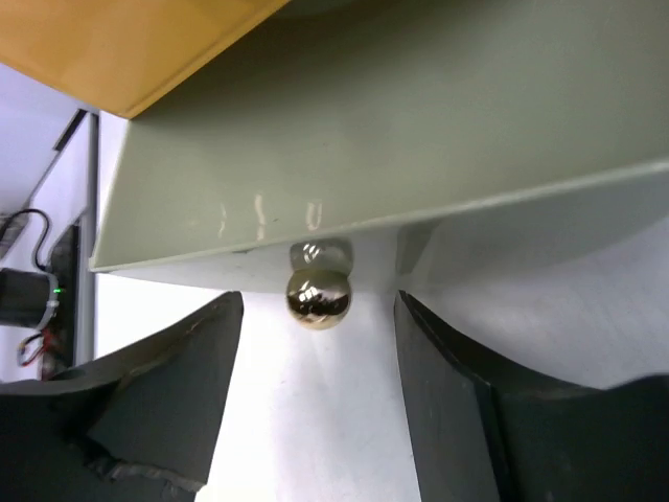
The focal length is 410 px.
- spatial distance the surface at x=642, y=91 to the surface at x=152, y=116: 20.9 cm
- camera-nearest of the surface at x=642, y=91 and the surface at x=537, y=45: the surface at x=642, y=91
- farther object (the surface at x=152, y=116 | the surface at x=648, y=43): the surface at x=152, y=116
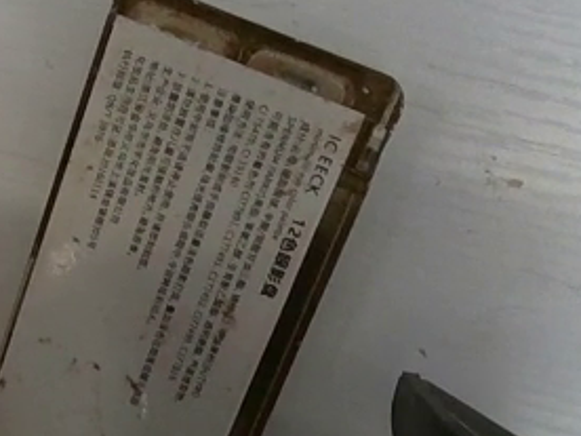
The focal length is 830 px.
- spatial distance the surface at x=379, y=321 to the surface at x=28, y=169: 7.2 cm
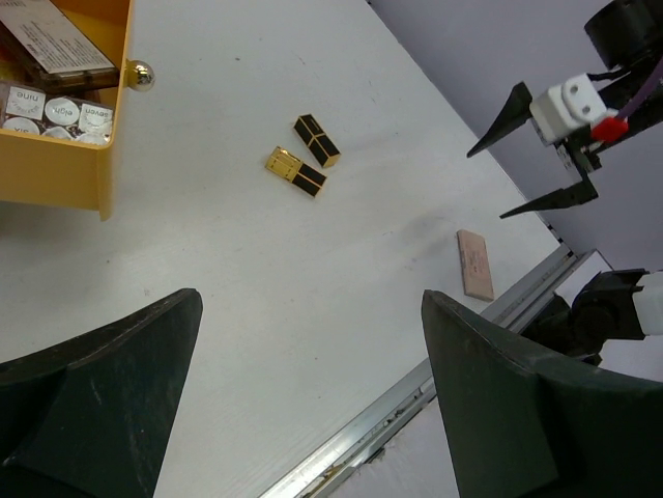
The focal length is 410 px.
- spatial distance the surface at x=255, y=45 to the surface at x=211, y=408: 51.4 cm
